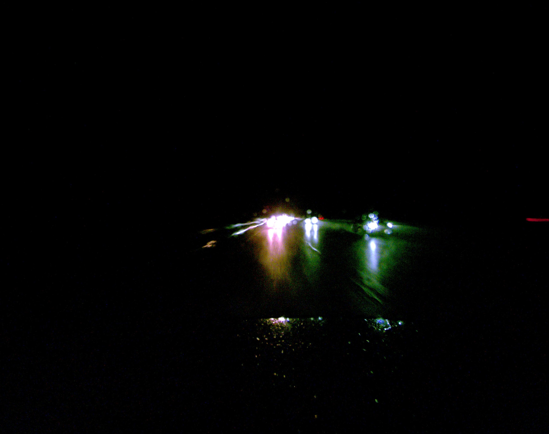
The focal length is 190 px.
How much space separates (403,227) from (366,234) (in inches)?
345

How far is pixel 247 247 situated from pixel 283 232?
10830 mm

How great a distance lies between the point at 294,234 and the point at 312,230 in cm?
549

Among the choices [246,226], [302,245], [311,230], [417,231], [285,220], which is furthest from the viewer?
[285,220]

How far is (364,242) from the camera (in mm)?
11761

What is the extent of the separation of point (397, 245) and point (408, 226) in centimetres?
1321

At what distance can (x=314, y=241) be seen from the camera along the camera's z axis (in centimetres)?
1252

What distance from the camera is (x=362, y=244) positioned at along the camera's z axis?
11.0 m

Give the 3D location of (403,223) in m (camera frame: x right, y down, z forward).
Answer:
(14.61, 0.44, 21.97)

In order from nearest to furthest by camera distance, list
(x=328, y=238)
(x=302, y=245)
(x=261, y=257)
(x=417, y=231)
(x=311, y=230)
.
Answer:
(x=261, y=257) < (x=302, y=245) < (x=328, y=238) < (x=417, y=231) < (x=311, y=230)

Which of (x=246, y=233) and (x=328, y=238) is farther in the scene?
(x=246, y=233)

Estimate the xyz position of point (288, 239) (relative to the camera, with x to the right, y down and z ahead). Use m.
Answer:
(0.95, 1.53, 14.21)

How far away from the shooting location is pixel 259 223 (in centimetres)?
5266

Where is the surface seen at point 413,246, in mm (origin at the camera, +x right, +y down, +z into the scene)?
(7058, 1385, 9899)

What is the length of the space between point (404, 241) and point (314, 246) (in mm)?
5916

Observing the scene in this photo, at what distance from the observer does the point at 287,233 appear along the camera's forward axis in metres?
20.4

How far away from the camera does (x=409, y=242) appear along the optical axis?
11.5 m

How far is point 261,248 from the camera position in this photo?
10761 mm

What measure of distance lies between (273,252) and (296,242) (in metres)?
3.68

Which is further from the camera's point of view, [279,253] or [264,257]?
[279,253]

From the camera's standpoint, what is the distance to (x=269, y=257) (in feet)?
27.0

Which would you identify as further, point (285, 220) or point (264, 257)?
point (285, 220)

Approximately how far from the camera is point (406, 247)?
958cm
